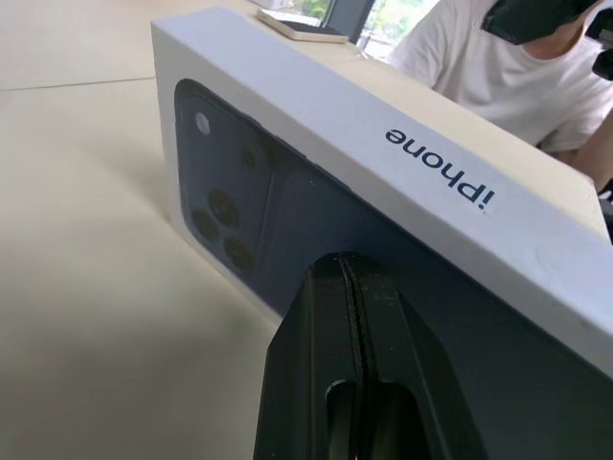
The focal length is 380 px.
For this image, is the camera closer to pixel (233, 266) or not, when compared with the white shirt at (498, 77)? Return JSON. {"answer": true}
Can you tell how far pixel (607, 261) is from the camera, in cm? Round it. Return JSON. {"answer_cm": 8}
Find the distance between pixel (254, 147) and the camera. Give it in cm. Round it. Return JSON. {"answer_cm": 10}
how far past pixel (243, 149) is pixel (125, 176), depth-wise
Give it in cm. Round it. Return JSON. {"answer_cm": 6}
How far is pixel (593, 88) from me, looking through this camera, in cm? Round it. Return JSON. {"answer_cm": 77}
